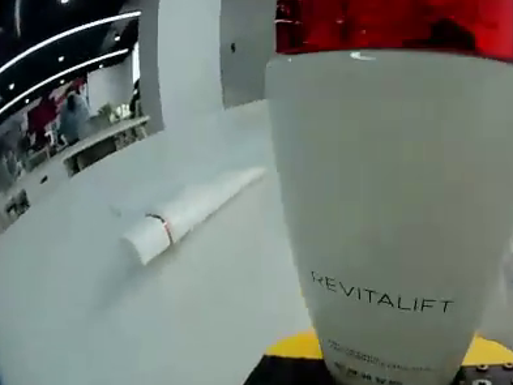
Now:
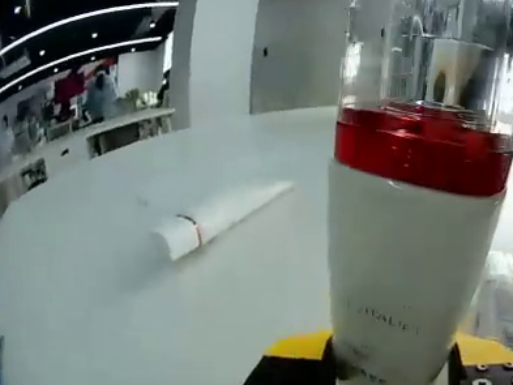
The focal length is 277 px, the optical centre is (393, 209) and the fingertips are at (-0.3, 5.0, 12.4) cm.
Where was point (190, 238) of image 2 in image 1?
[160, 238]
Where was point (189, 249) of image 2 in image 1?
[161, 250]
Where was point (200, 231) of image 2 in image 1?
[169, 229]
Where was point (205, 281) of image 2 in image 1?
[181, 281]
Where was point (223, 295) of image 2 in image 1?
[199, 294]
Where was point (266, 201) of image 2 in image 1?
[239, 190]
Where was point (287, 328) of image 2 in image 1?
[279, 326]
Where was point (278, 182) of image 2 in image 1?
[250, 169]
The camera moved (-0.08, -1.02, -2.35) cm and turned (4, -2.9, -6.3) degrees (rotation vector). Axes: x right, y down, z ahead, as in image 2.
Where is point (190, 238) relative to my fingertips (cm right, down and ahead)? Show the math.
Same point in image 1: (160, 238)
Lens distortion: too large to triangulate
Depth: about 18.1 cm
Right of the camera: about -16.7 cm
Down from the camera: about 2.3 cm
Offset = (right, down, depth) - fingertips = (-16.7, 2.3, 18.1) - (-0.3, 5.0, 12.4) = (-16.4, -2.7, 5.7) cm
If I closed now, would that point be between the fingertips? no
